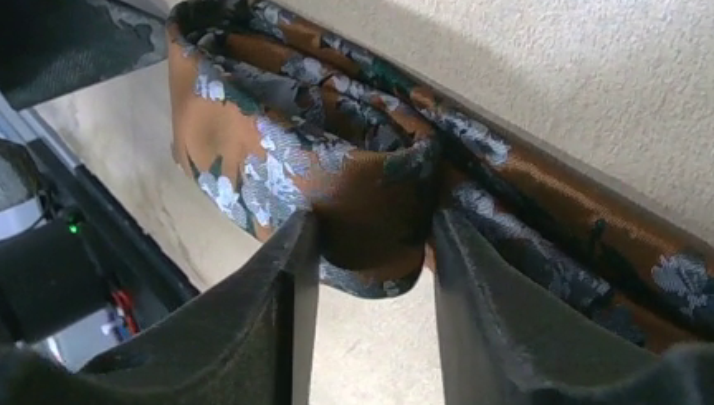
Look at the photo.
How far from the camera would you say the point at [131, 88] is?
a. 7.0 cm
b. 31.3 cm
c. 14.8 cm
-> b
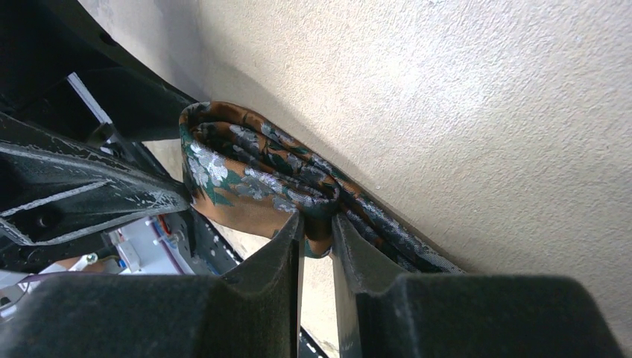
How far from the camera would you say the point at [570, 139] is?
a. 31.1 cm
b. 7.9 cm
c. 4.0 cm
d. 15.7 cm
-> b
